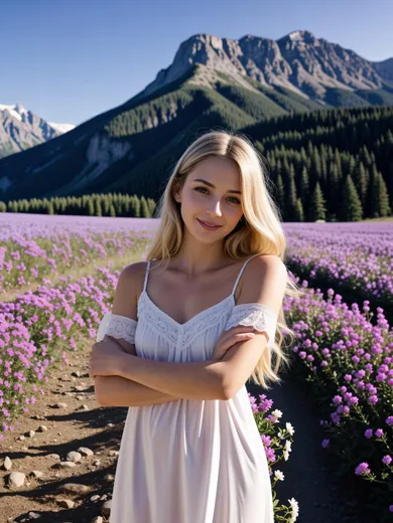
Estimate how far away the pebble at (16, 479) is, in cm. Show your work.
Edge pixels: (7, 480), (26, 480)
Physical size ~ 16.6 cm
Size in pixels = 26 - 7 = 19 px
Focal length ~ 450 px
Depth = focal length * physical size / size in pixels = 450 * 16.6 / 19 = 393.2 cm
